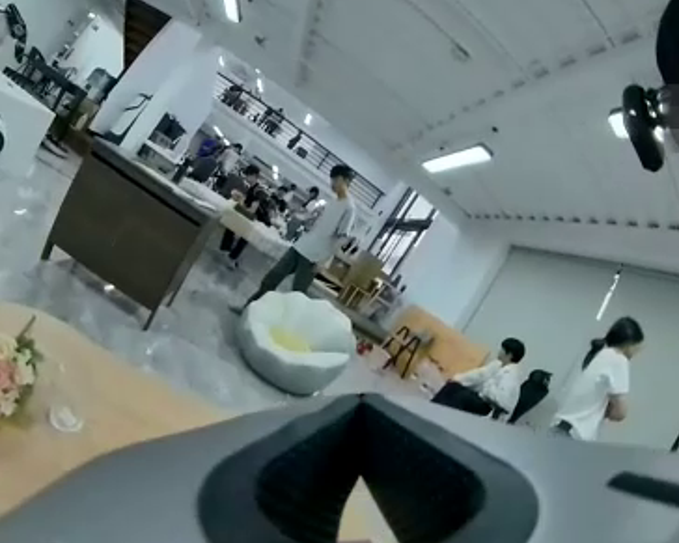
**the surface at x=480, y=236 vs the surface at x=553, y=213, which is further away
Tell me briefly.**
The surface at x=480, y=236 is further.

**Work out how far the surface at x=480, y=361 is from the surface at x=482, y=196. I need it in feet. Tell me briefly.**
Approximately 6.7 feet.

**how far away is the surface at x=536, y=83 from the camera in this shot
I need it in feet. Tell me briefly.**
Close to 4.5 feet.

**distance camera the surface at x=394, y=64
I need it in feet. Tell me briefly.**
Maybe 6.9 feet.

